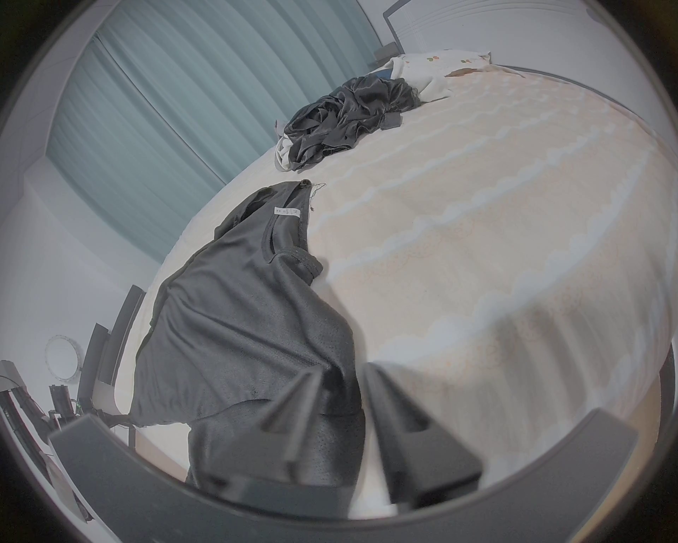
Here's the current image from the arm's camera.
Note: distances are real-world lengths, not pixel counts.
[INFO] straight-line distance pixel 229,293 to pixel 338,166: 25.0 centimetres
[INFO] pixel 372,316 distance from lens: 11.4 centimetres
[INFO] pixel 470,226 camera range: 11.0 centimetres
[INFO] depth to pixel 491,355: 6.9 centimetres
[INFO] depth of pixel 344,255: 15.5 centimetres
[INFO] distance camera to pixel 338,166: 27.1 centimetres
